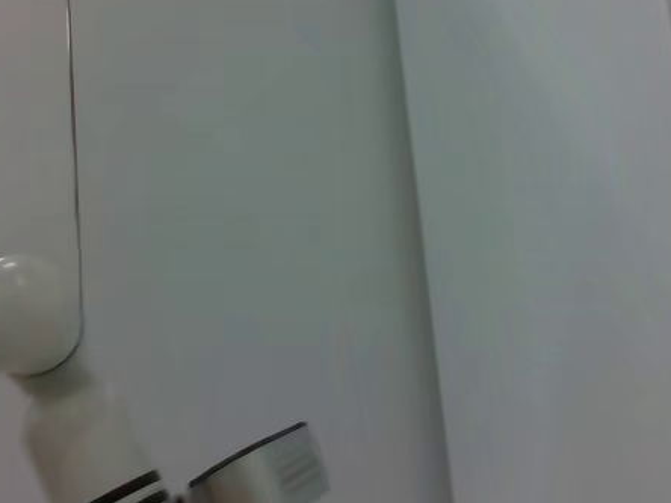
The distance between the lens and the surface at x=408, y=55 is 101.5 cm.
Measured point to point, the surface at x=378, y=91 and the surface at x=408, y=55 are 6.3 cm apart.
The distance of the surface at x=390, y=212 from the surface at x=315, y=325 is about 16.5 cm.
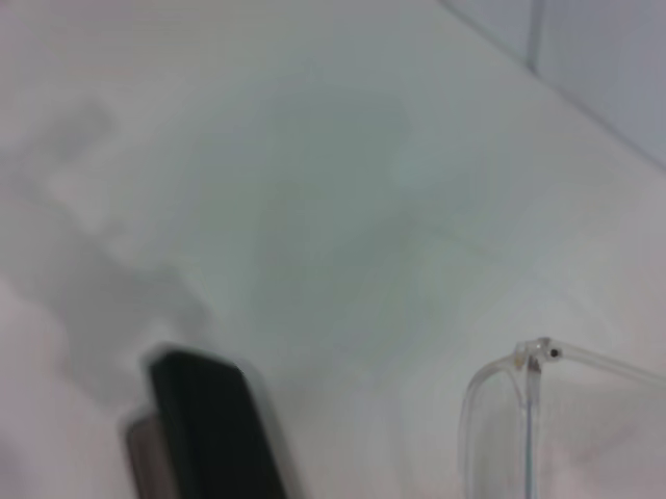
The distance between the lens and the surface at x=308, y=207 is 45.4 cm.
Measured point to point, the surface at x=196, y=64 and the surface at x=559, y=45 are 29.2 cm apart.
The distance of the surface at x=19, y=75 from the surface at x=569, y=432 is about 51.8 cm.
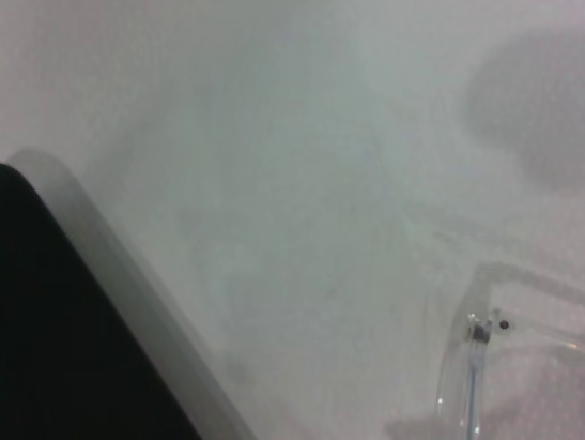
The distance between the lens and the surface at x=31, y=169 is 26.9 cm.
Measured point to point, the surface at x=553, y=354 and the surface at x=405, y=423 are 5.4 cm apart.
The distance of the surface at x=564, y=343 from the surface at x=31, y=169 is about 21.4 cm.
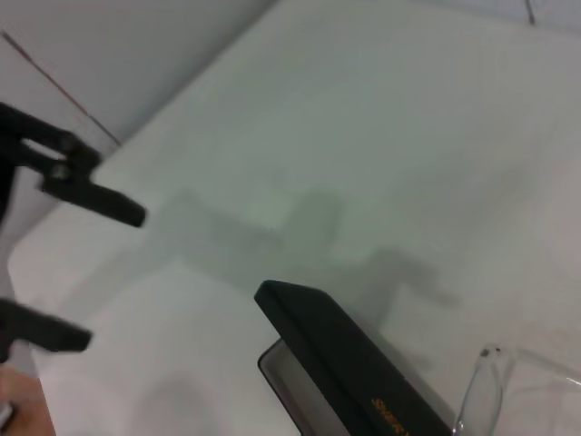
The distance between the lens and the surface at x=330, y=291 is 46.4 cm.
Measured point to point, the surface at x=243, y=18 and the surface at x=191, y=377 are 55.0 cm apart.
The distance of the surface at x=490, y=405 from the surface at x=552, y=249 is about 12.2 cm.
